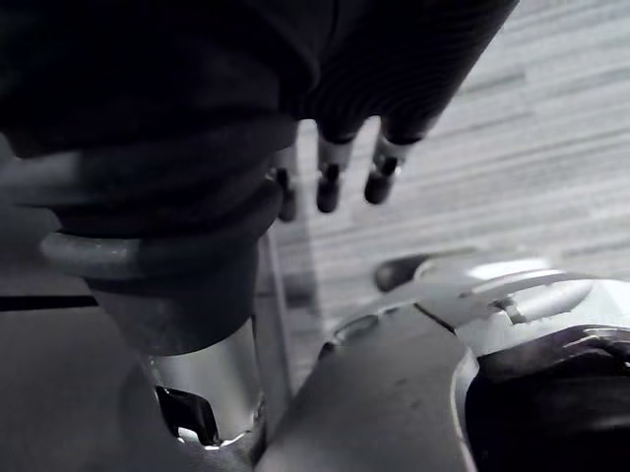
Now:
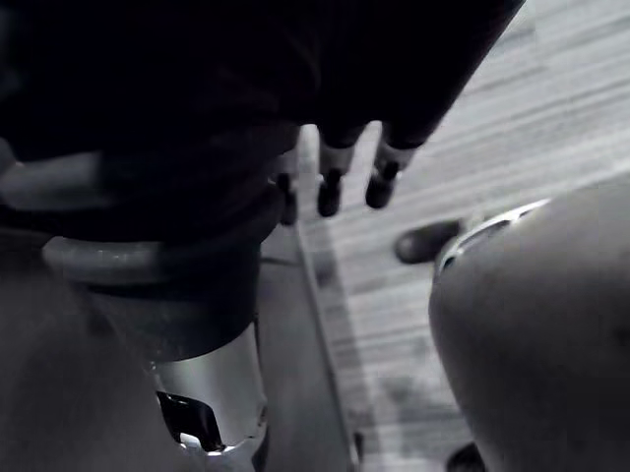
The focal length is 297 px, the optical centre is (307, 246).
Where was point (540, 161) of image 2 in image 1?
[520, 204]
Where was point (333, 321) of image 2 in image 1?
[307, 344]
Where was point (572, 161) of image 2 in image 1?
[551, 207]
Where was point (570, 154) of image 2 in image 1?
[549, 200]
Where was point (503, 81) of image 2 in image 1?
[490, 123]
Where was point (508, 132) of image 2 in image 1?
[491, 173]
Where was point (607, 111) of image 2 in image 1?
[589, 161]
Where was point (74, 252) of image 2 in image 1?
on the gripper
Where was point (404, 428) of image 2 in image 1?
hidden
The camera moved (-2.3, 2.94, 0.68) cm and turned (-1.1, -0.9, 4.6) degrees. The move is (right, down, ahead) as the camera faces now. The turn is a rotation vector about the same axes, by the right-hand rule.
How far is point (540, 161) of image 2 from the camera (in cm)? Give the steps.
Match in image 1: (520, 204)
Lens distortion: small
With the camera's turn undone = (520, 204) rotated by (1.1, 0.9, -4.6) degrees = (524, 180)
Parallax in y = 180 - 161 = 19 px
Pixels from centre = 180 - 246 = -66 px
Depth = (focal length * move down - pixels from centre * move ahead) / parallax = (297 * 2.94 - (-66) * 0.68) / 19 = (873.18 - (-44.88)) / 19 = 918.06 / 19 = 48.3 cm
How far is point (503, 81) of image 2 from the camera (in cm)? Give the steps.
Match in image 1: (490, 123)
Lens distortion: small
With the camera's turn undone = (490, 123) rotated by (1.1, 0.9, -4.6) degrees = (487, 100)
Parallax in y = 100 - 81 = 19 px
Pixels from centre = 100 - 246 = -146 px
Depth = (focal length * move down - pixels from centre * move ahead) / parallax = (297 * 2.94 - (-146) * 0.68) / 19 = (873.18 - (-99.28)) / 19 = 972.46 / 19 = 51.2 cm
